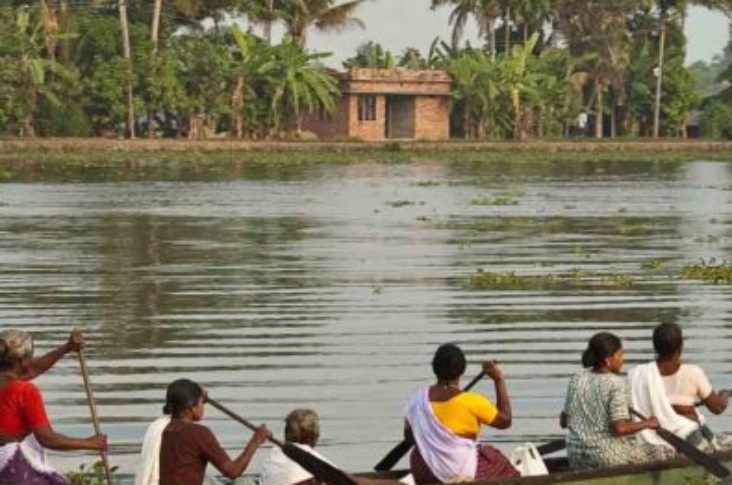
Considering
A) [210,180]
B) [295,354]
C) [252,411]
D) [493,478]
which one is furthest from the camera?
[210,180]

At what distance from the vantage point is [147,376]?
2083 cm

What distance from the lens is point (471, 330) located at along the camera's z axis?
24.9 metres

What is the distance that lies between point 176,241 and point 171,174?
3161cm

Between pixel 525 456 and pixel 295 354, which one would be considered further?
pixel 295 354

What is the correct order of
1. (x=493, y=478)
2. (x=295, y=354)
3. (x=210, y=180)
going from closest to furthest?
(x=493, y=478) → (x=295, y=354) → (x=210, y=180)

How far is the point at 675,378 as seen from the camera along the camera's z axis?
1541 cm

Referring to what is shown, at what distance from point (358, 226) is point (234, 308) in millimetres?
16884

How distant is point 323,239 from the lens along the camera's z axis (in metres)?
40.1

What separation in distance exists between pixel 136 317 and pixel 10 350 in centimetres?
1325

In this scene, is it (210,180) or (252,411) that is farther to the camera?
(210,180)

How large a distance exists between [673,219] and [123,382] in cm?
2945

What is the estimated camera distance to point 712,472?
14.9 metres

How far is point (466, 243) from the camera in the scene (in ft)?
130

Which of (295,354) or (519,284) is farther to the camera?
(519,284)

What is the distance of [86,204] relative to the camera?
52172 millimetres

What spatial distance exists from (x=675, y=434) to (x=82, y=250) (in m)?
23.4

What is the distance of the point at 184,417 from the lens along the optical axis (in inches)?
520

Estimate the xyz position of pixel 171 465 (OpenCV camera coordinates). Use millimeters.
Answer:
(-1266, 1452, 13216)

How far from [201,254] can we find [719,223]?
50.1 ft

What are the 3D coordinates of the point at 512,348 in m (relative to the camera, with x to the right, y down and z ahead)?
(1.65, 1.20, 22.95)

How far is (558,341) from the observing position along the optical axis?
77.6 ft

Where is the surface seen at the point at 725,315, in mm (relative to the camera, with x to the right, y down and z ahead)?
(4707, 959, 26669)
